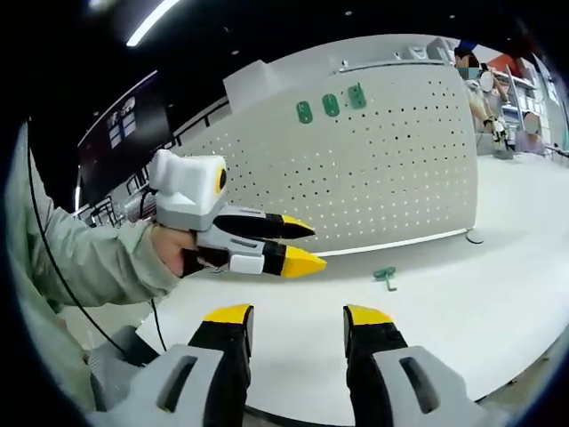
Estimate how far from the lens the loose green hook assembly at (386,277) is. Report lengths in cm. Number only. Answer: 30.3
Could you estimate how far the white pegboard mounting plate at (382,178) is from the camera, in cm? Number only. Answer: 32.6
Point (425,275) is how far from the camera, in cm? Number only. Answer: 26.9
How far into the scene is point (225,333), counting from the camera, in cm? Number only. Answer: 7.1
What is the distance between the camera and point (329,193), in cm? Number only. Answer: 37.0
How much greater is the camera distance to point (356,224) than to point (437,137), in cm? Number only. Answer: 12.6
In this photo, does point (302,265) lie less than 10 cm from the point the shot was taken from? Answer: No.
